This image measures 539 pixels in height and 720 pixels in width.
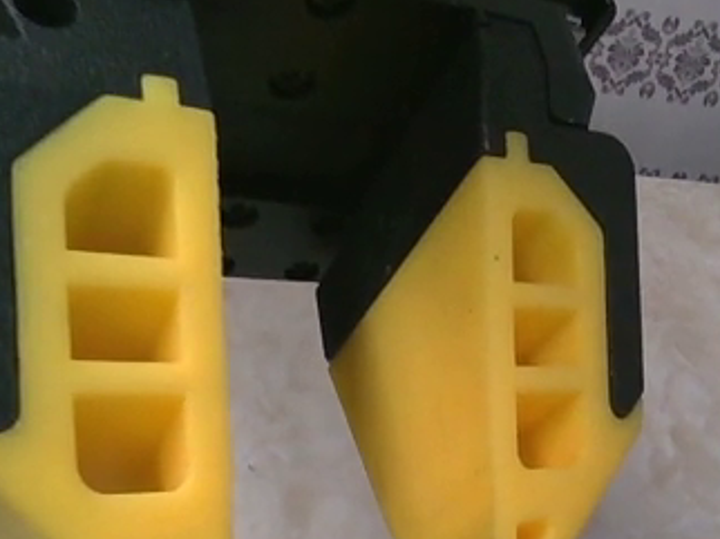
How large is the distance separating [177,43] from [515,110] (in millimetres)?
44

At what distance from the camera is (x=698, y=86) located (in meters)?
0.729

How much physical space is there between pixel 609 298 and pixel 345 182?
50 mm

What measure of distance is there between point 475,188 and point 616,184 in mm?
22

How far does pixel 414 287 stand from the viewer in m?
0.128

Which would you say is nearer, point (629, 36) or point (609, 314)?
point (609, 314)

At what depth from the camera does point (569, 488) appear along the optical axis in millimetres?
107

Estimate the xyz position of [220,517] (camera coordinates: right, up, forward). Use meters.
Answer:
(-0.014, -0.025, 0.089)

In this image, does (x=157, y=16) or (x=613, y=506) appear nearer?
(x=157, y=16)

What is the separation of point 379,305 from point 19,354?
0.213 ft

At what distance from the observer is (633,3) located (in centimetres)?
68.4

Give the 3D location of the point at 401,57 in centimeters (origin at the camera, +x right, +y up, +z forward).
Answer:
(0.6, 2.9, 12.7)

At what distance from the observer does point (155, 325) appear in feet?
0.311

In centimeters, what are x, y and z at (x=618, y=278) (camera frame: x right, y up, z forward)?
(3.5, -0.1, 11.8)

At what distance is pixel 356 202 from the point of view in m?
0.151

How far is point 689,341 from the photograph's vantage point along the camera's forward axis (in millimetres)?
530

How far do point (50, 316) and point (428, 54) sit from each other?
0.217ft

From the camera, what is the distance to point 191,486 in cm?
8.8

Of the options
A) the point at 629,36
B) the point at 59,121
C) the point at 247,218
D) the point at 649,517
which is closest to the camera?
the point at 59,121

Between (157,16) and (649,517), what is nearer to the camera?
(157,16)

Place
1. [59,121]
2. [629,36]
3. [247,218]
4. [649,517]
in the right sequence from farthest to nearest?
[629,36]
[649,517]
[247,218]
[59,121]

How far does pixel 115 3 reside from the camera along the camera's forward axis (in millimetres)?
103

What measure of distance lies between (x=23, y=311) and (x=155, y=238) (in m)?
0.017
